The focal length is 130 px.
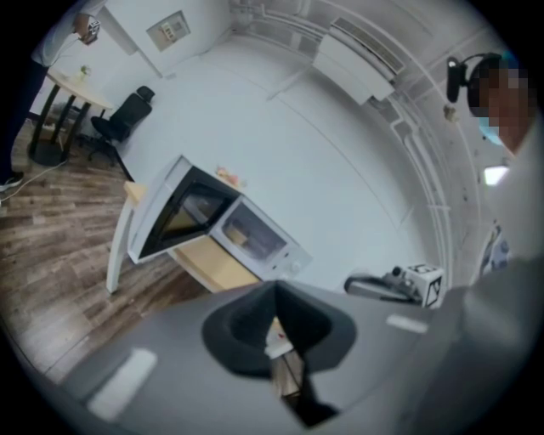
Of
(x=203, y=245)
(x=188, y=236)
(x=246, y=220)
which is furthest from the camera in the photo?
(x=246, y=220)

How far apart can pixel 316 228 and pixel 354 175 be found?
844mm

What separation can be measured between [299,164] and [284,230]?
106.3cm

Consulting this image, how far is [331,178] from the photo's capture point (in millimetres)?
1377

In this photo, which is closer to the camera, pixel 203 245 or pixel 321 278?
pixel 203 245

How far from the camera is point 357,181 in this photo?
1.415 meters

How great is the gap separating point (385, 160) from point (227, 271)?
2326mm

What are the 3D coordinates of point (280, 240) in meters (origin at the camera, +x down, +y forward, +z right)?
(0.099, 0.546, 0.031)

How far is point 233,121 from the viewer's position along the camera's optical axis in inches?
49.16

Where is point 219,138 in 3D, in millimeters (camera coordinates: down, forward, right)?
(-880, 1247, -605)

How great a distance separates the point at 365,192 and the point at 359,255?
812 mm

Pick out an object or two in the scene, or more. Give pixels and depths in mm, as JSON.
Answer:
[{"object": "microwave", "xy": [255, 238], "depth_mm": 561}]

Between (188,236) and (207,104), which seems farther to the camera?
(207,104)

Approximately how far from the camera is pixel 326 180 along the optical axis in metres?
1.372

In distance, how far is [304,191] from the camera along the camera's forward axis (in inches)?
53.21

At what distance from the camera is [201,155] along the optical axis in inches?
48.48

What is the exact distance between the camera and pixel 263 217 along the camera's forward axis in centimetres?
52.6

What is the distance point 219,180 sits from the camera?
0.283 meters
